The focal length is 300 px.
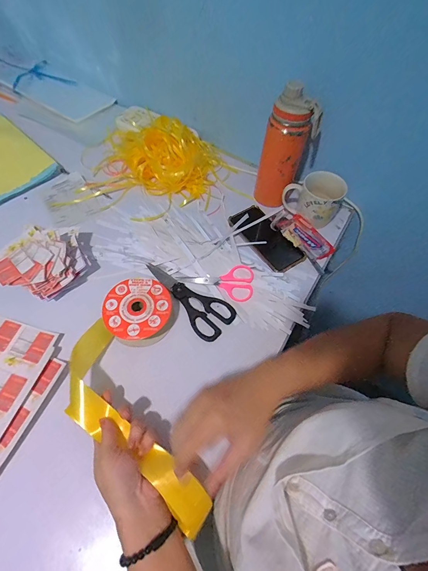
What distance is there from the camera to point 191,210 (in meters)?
0.64

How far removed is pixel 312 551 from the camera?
0.783ft

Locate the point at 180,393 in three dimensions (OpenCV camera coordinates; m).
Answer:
(-0.052, 0.168, 0.464)

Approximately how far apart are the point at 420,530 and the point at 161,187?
2.185 feet

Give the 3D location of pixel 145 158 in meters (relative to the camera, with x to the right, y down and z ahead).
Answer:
(-0.150, -0.279, 0.652)

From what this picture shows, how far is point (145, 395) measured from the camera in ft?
1.51

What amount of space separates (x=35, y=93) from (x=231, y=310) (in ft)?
2.68

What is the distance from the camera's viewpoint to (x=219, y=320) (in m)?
0.52

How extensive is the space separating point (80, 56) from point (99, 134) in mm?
221

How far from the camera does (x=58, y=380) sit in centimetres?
45.1

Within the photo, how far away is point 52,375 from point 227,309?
297mm

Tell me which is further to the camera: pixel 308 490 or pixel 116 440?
pixel 116 440

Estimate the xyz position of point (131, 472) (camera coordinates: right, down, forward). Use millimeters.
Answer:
(-94, 213, 339)

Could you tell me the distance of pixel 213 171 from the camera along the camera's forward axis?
718mm

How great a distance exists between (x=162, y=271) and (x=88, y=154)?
39.9 cm

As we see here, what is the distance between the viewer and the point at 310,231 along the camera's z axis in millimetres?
603

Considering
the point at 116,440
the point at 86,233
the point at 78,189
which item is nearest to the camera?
the point at 116,440

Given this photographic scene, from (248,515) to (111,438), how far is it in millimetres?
187

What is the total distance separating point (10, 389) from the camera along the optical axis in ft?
1.47

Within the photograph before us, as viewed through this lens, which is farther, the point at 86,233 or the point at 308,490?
the point at 86,233

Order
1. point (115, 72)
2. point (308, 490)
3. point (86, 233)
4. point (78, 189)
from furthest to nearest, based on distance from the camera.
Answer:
point (115, 72)
point (78, 189)
point (86, 233)
point (308, 490)

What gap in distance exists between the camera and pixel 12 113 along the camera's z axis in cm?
80.7

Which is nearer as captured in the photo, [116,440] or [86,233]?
[116,440]
